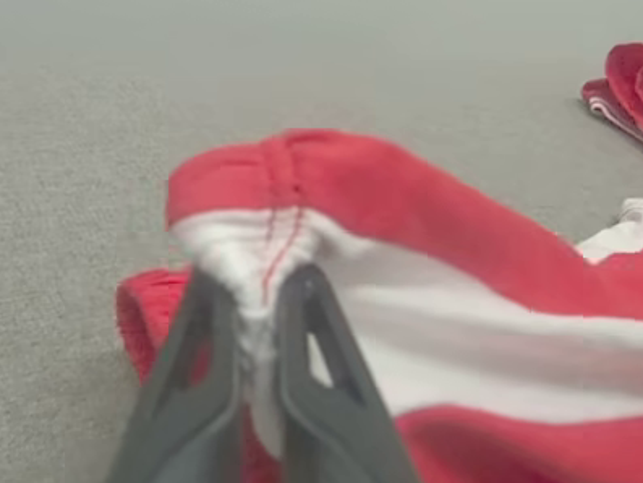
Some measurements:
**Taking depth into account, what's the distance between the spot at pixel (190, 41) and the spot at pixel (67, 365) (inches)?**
The distance is about 23.2 in.

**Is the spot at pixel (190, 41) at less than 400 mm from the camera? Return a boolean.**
False

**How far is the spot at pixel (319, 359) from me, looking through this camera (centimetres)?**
Around 8.8 cm.

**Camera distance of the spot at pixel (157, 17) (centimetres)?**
73.3 cm or so.

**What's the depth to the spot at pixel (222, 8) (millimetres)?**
The spot at pixel (222, 8) sits about 759 mm away.

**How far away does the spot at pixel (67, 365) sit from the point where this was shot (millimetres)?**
Looks like 223 mm.

